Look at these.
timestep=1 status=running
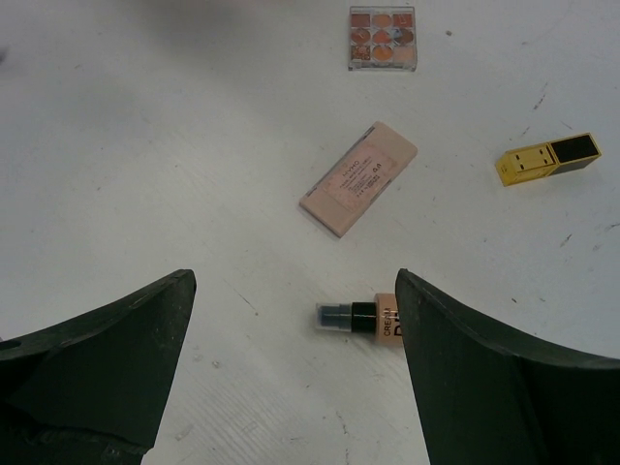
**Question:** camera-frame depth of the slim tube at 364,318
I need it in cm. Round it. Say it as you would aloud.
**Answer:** twenty-seven centimetres

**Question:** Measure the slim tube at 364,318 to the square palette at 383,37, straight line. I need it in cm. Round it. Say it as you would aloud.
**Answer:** twenty-eight centimetres

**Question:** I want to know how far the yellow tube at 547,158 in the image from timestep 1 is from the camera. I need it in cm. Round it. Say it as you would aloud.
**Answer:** thirty-one centimetres

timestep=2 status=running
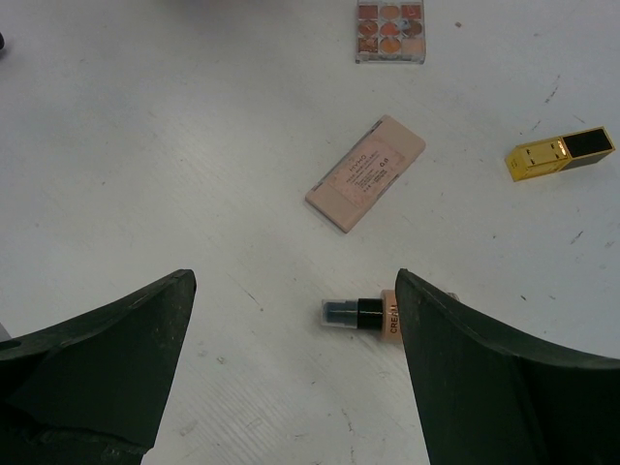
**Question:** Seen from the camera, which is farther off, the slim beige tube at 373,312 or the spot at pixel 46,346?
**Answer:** the slim beige tube at 373,312

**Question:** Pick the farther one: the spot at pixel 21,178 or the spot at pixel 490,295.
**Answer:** the spot at pixel 21,178

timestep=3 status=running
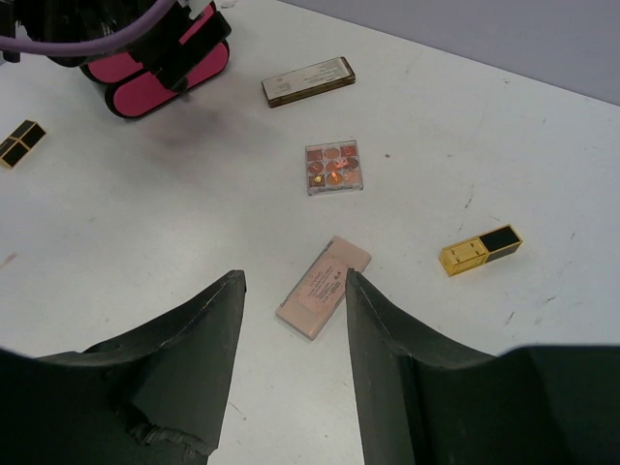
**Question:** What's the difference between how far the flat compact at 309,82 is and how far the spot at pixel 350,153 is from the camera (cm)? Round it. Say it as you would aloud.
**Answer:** seven centimetres

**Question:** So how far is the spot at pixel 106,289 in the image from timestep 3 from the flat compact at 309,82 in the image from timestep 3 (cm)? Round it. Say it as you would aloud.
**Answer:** thirty-eight centimetres

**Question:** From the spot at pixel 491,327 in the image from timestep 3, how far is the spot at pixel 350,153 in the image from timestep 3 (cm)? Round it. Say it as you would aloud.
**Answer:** twenty-five centimetres

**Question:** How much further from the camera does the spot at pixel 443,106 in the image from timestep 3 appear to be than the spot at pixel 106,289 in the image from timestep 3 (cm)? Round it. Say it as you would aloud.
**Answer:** eight centimetres

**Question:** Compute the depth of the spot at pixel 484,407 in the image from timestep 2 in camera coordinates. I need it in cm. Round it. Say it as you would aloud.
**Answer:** eight centimetres

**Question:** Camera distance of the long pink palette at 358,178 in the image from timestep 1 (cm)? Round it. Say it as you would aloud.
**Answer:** thirty-two centimetres

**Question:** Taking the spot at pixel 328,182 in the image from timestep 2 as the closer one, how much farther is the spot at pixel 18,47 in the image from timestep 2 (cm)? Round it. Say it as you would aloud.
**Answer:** seven centimetres

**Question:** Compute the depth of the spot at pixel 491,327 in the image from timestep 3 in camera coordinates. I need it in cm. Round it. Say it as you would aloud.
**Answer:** thirty-five centimetres

